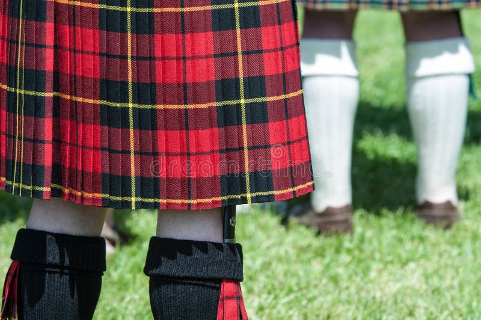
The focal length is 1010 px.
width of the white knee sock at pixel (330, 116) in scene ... 0.10 m
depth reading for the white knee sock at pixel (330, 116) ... 2.16 m
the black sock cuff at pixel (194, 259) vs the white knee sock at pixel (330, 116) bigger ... The white knee sock
